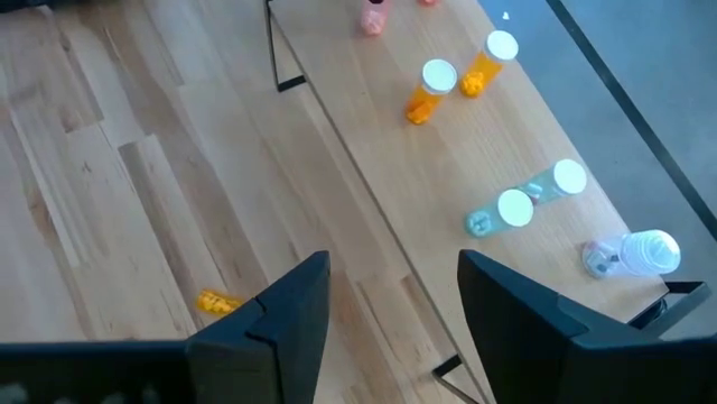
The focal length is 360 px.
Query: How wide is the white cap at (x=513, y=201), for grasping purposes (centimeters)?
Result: 2.5 centimetres
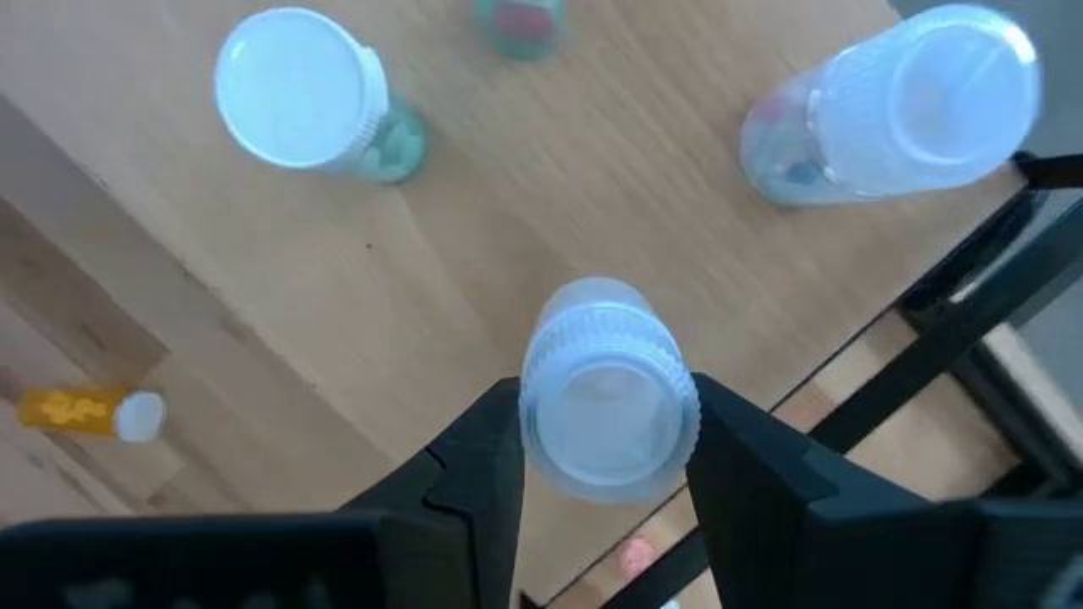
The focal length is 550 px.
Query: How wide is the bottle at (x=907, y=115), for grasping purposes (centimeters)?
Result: 3.1 centimetres
